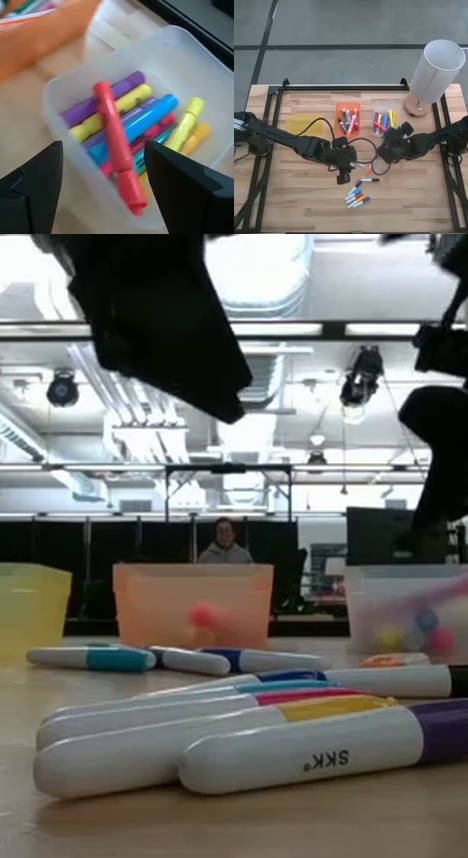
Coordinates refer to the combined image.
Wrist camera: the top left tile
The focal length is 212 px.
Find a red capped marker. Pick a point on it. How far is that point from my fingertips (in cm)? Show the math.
Where the fingertips would meet: pixel (107, 152), depth: about 10.9 cm
Red capped marker: pixel (116, 144), depth: about 16.9 cm
Ahead = object depth - fingertip depth = 16.9 - 10.9 = 6.0 cm
Right of the fingertips: about 1.3 cm
Down from the fingertips: about 0.4 cm
Distance = sqrt(ahead^2 + right^2 + down^2) = sqrt(6.0^2 + 1.3^2 + 0.4^2) = 6.2 cm
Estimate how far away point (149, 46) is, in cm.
23.5
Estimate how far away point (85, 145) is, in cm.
19.2
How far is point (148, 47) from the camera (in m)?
0.234
